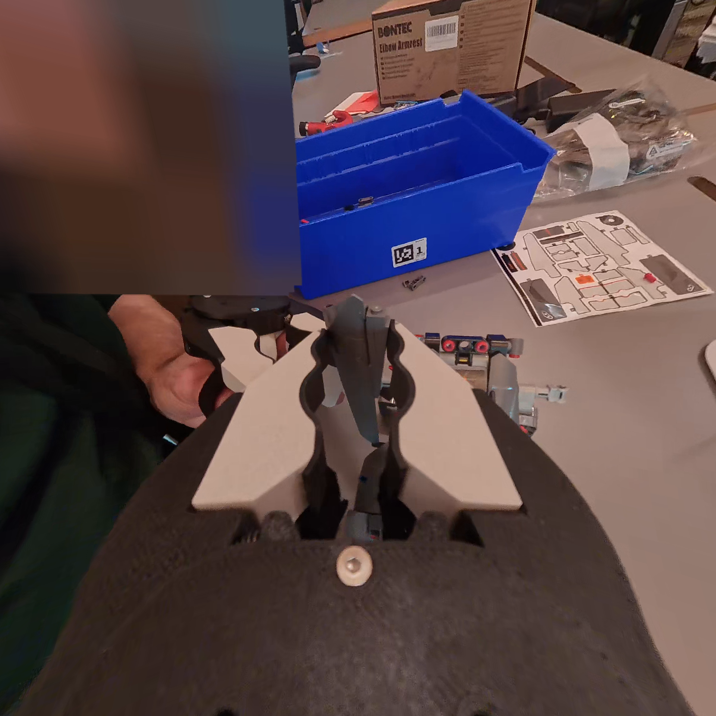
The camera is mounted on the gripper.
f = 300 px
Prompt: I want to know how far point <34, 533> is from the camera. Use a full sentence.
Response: The scene depth at point <34, 533> is 18.1cm.

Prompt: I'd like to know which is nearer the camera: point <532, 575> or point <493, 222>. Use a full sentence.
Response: Of point <532, 575> and point <493, 222>, the lower depth value goes to point <532, 575>.

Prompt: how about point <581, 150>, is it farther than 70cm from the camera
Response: No.

